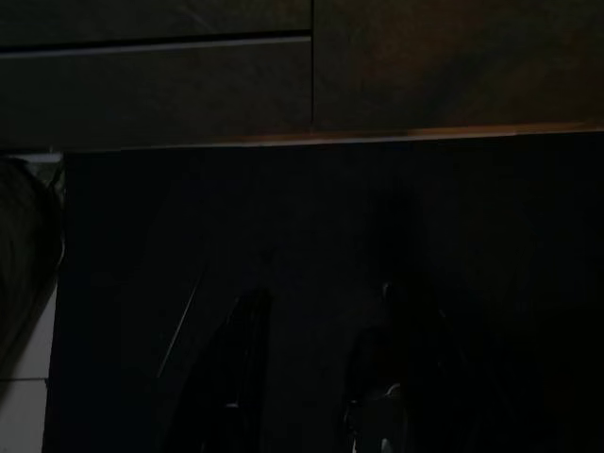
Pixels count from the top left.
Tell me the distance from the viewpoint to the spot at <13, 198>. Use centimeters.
Looks like 65.1 cm.
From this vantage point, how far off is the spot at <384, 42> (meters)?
Roughly 0.388 m from the viewpoint.
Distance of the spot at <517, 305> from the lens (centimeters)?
About 69.9 cm from the camera.
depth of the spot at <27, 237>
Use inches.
Looks like 25.9 in.
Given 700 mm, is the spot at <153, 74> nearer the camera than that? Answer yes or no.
Yes.
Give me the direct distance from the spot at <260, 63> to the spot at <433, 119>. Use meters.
Estimated: 0.294 m.
